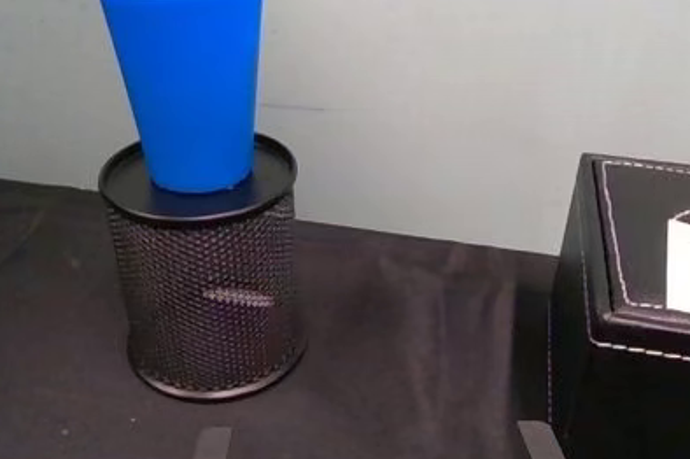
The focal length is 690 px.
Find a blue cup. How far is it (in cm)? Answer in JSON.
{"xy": [181, 20], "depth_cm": 23.8}
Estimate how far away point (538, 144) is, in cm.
70.4
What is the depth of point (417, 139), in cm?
73.1
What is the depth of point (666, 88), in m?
0.647
